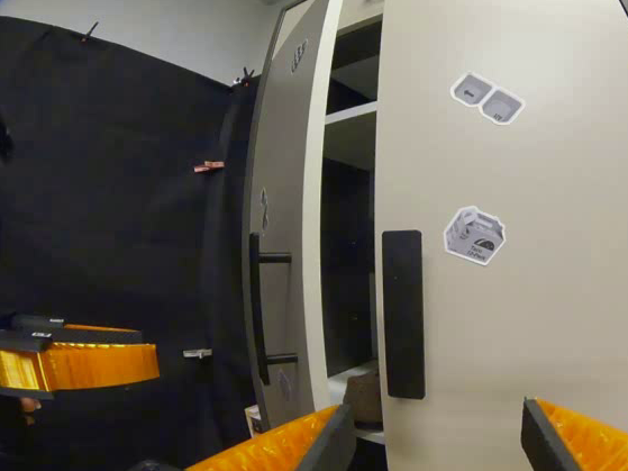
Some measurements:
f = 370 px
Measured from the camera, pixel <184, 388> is 44 in away.
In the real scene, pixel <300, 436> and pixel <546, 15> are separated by 14 in, point to point.
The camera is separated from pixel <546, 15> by 8 in.
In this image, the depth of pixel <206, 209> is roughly 53 in.
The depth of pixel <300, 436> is 5 in.
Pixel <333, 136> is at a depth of 22 in.
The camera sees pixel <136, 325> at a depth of 42 in.
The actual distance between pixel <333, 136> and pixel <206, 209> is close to 36 in.
